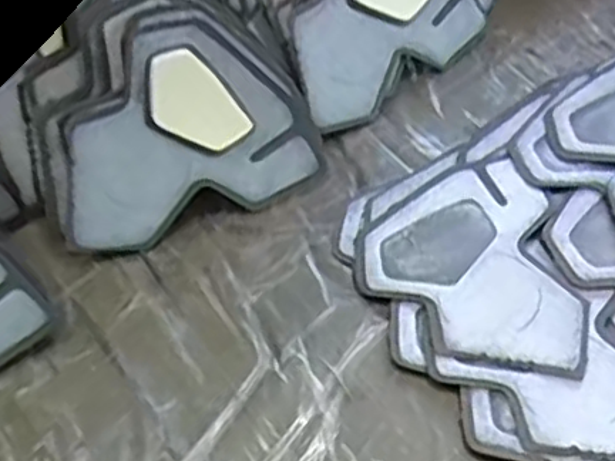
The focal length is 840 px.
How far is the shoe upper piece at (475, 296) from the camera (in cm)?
40.5
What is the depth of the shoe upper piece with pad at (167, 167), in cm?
41.9
